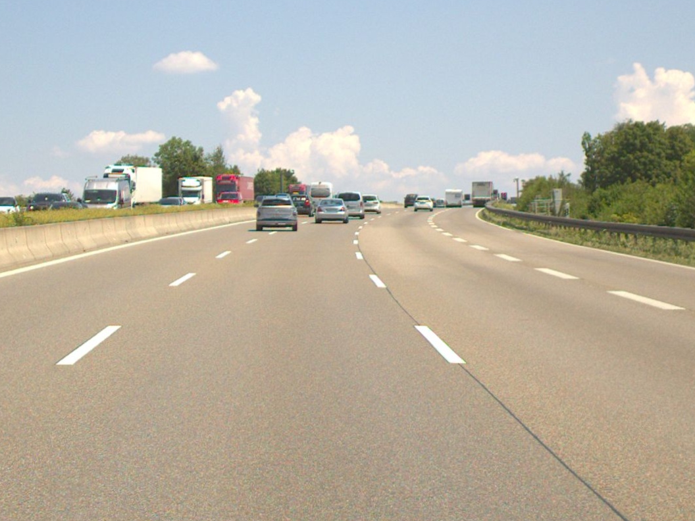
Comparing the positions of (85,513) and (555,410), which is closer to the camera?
(85,513)

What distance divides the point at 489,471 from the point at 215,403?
169 inches

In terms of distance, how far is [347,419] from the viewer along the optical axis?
15388 mm

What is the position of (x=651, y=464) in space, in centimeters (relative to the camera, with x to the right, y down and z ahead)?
(175, 117, 1308)

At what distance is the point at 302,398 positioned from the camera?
1710cm

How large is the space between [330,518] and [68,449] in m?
3.30

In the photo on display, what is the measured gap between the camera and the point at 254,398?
1699 centimetres

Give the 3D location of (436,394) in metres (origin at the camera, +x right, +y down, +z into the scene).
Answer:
(0.69, 1.02, 17.43)

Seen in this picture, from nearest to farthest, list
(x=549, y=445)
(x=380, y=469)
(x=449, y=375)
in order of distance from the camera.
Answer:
(x=380, y=469) < (x=549, y=445) < (x=449, y=375)

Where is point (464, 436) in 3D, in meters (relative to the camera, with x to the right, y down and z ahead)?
(0.74, 1.11, 14.39)

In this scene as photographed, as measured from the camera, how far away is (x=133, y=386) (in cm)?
1774

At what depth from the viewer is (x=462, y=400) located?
16.9 m

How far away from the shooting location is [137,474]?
1235cm

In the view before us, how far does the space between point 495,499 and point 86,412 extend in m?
4.94

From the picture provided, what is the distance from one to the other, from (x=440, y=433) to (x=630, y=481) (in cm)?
249

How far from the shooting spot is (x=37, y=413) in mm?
15544

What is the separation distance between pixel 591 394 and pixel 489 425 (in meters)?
2.62

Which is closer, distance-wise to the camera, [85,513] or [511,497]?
[85,513]

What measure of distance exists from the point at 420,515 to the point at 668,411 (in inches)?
222

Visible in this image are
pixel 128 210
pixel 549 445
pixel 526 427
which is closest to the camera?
pixel 549 445

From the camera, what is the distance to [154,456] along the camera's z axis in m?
13.1

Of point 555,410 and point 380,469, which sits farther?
point 555,410

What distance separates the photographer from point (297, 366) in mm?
20187
